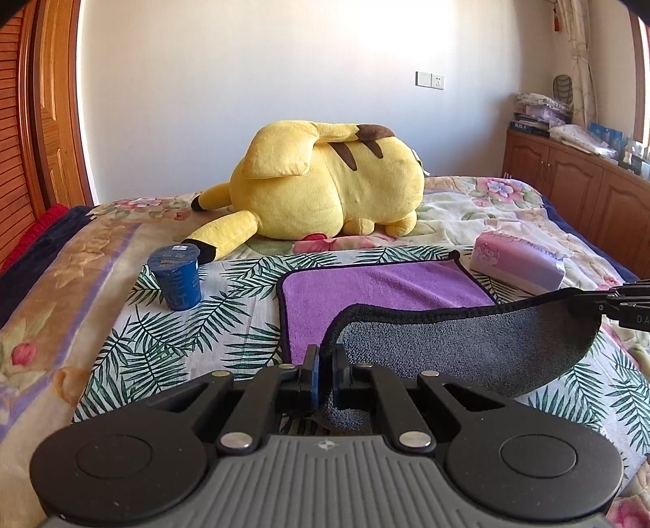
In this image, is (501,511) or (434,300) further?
(434,300)

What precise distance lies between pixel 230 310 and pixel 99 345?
186 millimetres

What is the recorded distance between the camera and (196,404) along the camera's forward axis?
72mm

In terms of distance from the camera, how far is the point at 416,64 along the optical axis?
1244 mm

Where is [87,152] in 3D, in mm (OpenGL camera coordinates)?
(-1339, 719, -1163)

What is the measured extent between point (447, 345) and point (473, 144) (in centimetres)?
178.0

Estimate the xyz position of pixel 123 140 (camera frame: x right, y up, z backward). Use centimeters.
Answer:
(-109.6, 75.5, -121.4)

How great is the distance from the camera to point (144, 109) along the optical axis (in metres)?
1.156

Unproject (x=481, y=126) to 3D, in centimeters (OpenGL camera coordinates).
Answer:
(91.6, 92.6, -146.3)

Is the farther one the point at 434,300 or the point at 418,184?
the point at 418,184

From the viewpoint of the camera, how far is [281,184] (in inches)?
19.36

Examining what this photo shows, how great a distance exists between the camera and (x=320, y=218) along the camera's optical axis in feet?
1.746

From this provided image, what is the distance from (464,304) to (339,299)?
0.535 ft

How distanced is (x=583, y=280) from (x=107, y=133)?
203.0cm

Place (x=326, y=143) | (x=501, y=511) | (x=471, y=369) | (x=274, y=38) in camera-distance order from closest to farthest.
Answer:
(x=501, y=511)
(x=471, y=369)
(x=326, y=143)
(x=274, y=38)

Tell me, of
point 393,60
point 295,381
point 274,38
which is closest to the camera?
point 295,381

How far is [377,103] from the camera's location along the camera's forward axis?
1.359 m

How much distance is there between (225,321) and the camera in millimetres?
338

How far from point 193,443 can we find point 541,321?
24.8 centimetres

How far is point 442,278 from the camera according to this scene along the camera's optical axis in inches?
16.38

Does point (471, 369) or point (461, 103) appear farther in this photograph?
point (461, 103)

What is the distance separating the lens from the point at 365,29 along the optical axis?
111.7 cm

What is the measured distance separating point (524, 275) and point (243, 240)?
0.454 metres
